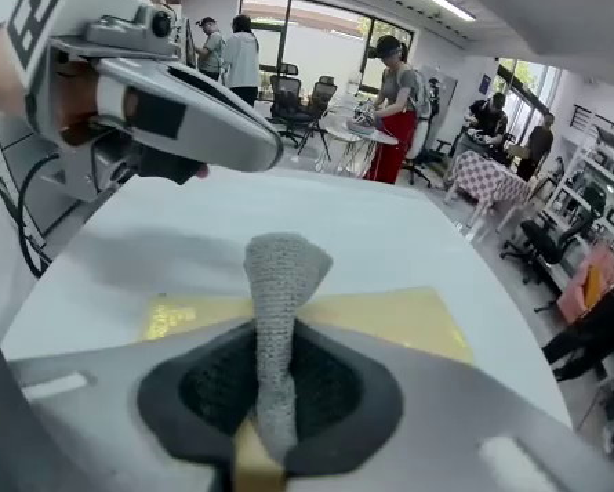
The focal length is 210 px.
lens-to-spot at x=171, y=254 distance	7.9 inches
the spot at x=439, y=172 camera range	137.0 inches
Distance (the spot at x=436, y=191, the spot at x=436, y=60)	115.9 inches
